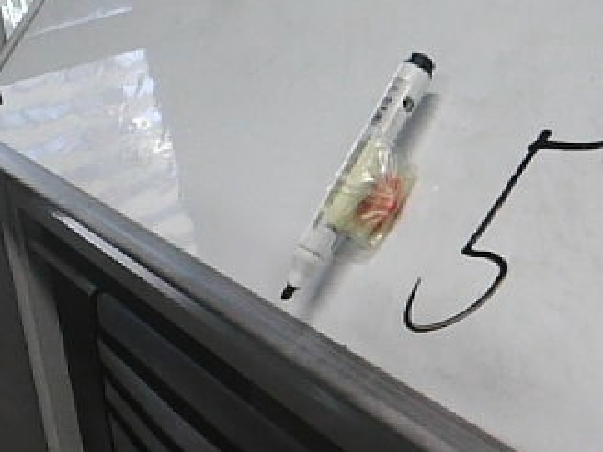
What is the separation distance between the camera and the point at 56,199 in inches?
26.51

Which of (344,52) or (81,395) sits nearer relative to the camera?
(344,52)

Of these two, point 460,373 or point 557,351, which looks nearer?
point 557,351

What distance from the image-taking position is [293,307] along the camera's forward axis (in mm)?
441

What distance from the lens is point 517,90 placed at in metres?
0.401

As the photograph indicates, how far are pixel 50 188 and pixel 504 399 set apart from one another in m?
0.452

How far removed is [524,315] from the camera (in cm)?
34.2

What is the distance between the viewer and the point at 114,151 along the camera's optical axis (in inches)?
25.61

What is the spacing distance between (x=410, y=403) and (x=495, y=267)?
0.066m

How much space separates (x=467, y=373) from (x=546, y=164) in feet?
0.309

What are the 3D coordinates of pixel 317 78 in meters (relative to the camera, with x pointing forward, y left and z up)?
(0.515, -0.009, 0.083)

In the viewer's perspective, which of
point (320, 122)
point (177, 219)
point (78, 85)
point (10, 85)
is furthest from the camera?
point (10, 85)

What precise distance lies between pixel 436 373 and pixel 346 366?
0.166ft

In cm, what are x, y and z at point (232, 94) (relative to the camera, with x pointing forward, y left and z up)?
(57.2, 4.2, 8.1)

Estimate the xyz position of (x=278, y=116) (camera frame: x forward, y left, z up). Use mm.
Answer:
(524, 13, 62)

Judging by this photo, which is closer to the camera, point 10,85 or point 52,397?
point 10,85

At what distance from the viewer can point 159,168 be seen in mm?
597

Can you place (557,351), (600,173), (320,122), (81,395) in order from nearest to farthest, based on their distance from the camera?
(557,351)
(600,173)
(320,122)
(81,395)

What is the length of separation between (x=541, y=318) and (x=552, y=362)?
0.77 inches

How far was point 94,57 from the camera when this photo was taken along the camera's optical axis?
2.429 ft

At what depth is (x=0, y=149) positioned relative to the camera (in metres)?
0.789

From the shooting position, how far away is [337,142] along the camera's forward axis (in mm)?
474

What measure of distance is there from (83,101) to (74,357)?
14.11 inches
